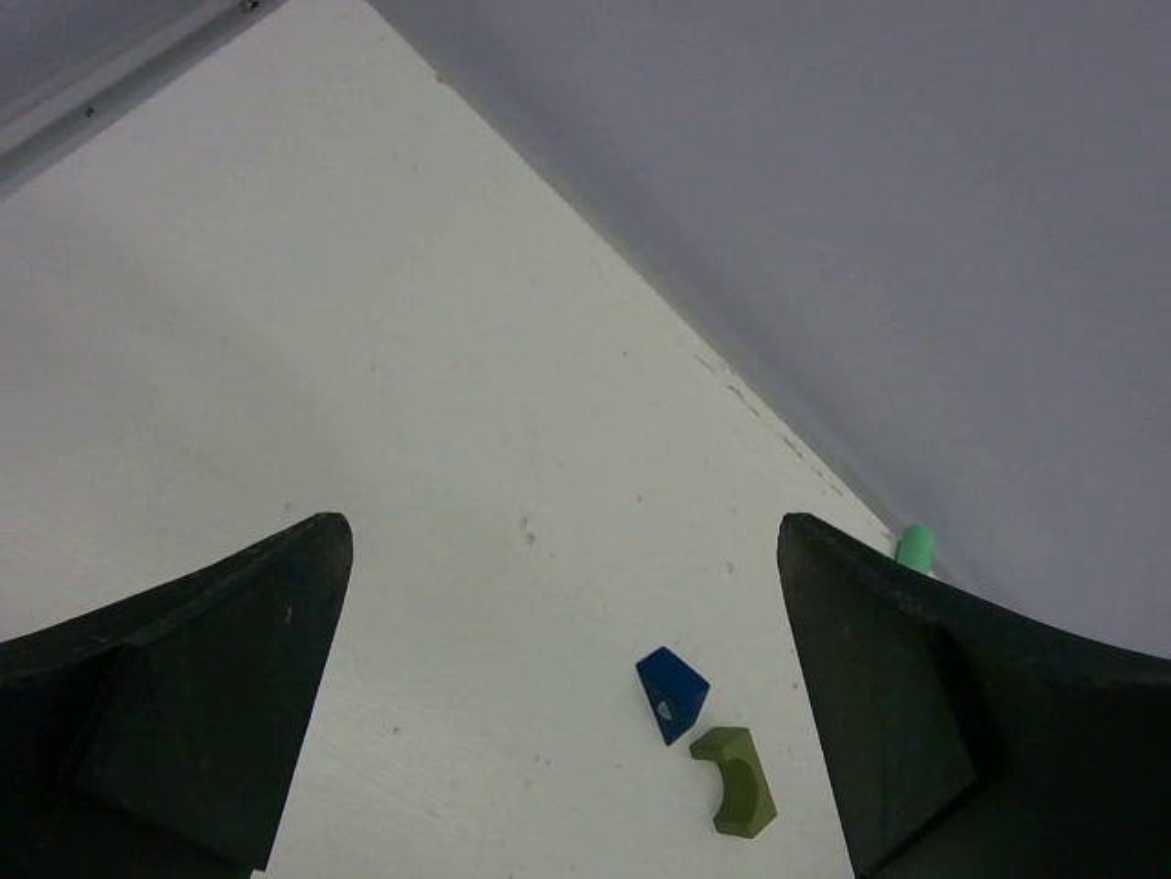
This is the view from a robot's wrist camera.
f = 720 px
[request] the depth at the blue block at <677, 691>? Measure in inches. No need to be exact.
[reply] 18 in
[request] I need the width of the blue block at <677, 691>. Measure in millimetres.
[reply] 38 mm
